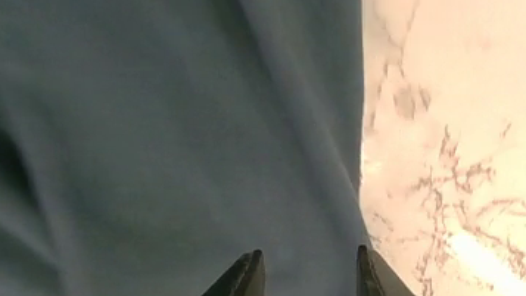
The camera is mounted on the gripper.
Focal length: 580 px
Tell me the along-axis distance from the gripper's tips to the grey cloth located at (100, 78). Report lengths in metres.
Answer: Roughly 0.06 m.
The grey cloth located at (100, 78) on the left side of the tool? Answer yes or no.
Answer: yes
